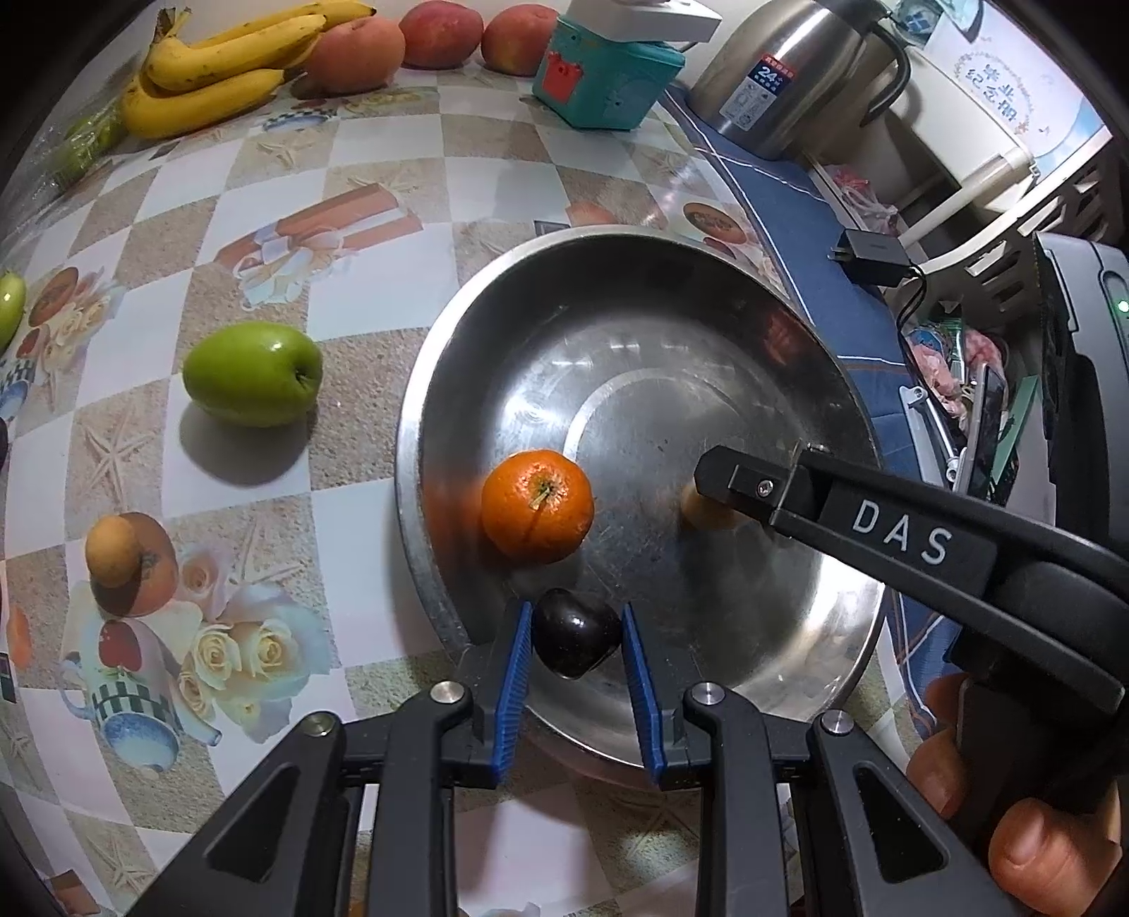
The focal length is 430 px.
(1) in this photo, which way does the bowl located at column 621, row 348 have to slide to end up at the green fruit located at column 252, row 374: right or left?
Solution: left
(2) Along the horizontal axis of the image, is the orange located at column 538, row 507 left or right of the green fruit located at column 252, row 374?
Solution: right
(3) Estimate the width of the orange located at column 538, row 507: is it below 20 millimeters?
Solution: No.
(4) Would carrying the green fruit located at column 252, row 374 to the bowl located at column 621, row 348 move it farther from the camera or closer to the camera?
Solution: farther
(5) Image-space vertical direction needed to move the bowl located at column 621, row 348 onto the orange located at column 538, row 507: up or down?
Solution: down
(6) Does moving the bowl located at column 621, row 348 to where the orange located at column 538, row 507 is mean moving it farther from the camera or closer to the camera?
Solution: closer
